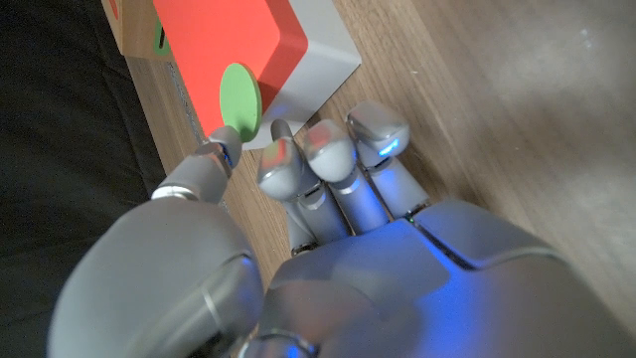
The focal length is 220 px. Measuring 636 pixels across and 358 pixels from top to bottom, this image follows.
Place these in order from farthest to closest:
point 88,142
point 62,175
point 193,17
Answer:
point 88,142
point 62,175
point 193,17

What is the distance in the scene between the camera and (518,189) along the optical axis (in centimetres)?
12.1

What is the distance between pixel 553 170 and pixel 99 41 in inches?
36.66

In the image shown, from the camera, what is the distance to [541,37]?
10.5 centimetres

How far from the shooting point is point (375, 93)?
0.164 metres

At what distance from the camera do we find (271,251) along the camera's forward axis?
305 millimetres

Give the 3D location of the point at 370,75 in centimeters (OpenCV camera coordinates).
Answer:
(4.2, -7.5, 16.4)

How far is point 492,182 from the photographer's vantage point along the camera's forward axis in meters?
0.128

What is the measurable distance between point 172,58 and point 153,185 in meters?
0.341

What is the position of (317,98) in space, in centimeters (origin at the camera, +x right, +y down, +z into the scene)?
(0.4, -6.5, 18.3)

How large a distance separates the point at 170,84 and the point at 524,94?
1.727ft

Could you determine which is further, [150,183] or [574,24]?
[150,183]

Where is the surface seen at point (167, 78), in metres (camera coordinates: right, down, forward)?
(-0.291, -0.195, 0.441)

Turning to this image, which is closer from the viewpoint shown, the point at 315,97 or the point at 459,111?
the point at 459,111

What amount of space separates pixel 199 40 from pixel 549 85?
0.220 m

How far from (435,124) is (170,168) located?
58.9cm

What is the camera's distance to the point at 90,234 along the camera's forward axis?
46.0cm

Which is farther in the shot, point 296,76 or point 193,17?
point 193,17

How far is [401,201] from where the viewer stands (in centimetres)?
9.3

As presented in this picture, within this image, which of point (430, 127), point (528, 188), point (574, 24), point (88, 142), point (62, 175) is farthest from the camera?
point (88, 142)

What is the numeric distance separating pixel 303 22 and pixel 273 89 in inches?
1.61

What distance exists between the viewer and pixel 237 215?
1.165ft

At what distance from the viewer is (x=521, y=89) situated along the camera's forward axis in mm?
113
